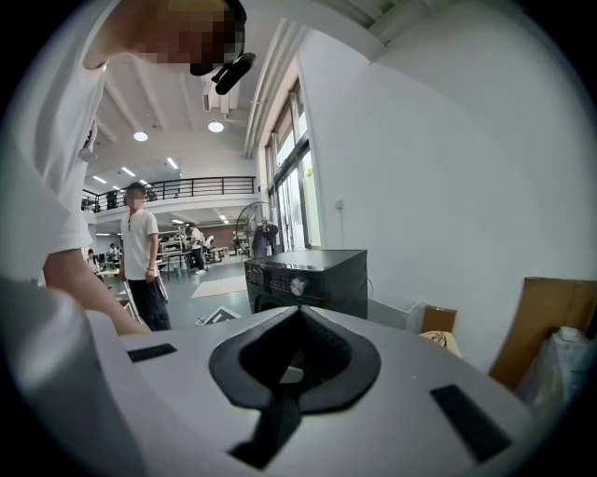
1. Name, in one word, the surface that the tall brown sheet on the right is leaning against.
Wall
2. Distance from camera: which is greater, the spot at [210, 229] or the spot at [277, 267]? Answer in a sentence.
In this photo, of the spot at [210, 229] and the spot at [277, 267], the more distant one is the spot at [210, 229].
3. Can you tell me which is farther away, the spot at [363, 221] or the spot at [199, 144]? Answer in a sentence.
Out of the spot at [363, 221] and the spot at [199, 144], the one further from the camera is the spot at [199, 144].
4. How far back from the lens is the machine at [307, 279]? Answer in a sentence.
The range from the camera to the machine at [307, 279] is 18.9 in.
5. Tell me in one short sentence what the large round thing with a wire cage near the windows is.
It appears to be a large standing fan.
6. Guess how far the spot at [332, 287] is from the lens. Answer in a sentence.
The estimated depth of the spot at [332, 287] from the camera is 19.3 in.
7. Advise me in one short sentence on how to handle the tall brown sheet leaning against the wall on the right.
Hold it firmly by its edges with both hands and avoid bending it.
